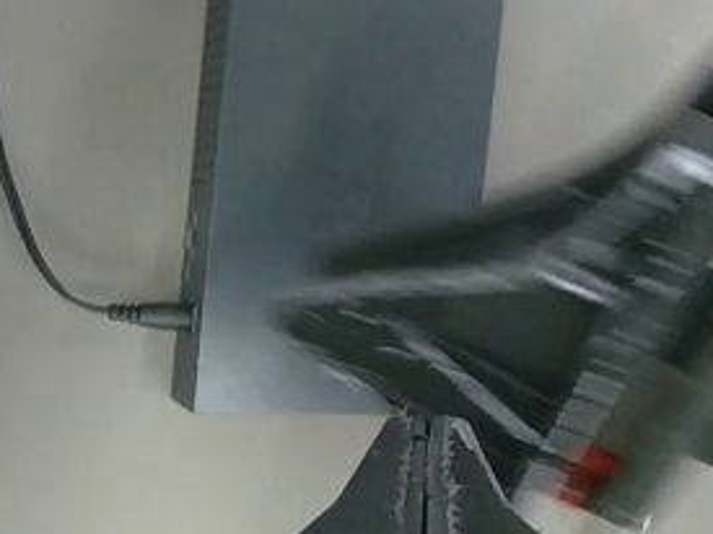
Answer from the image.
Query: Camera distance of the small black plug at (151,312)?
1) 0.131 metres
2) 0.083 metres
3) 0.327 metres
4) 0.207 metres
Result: 3
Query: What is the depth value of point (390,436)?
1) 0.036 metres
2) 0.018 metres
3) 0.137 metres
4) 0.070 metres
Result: 3
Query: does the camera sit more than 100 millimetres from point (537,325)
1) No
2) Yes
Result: 2
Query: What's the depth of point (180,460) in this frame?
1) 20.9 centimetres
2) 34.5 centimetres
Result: 2
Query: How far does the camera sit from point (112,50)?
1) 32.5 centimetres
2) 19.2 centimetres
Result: 1
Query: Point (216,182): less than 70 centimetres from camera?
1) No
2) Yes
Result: 2
